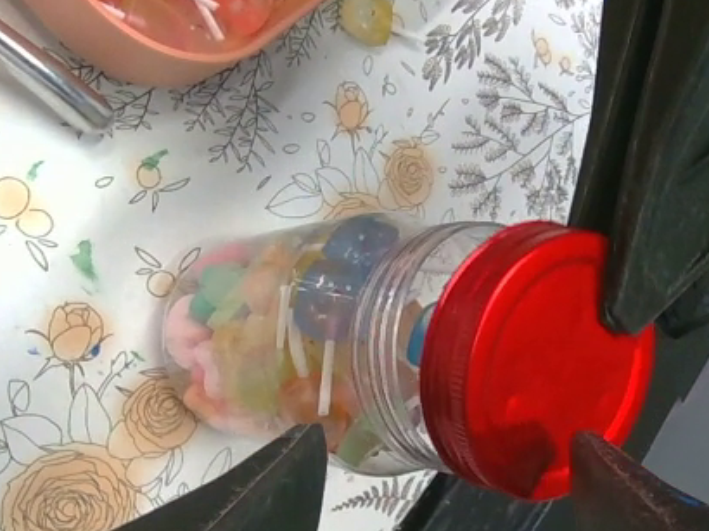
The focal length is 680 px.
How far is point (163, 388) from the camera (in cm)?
23.6
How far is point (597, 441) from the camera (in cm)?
13.1
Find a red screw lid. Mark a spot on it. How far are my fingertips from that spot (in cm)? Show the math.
Where the fingertips would meet: at (445, 443), depth ≈ 14.9 cm
Red screw lid: at (524, 371), depth ≈ 14.3 cm
Forward = object depth - fingertip depth = 14.3 - 14.9 = -0.6 cm
Right of the fingertips ≈ 1.7 cm
Down from the fingertips ≈ -1.6 cm
Straight-line distance = √(forward² + right² + down²) = √((-0.6)² + 1.7² + (-1.6)²) = 2.4 cm
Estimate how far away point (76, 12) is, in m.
0.183
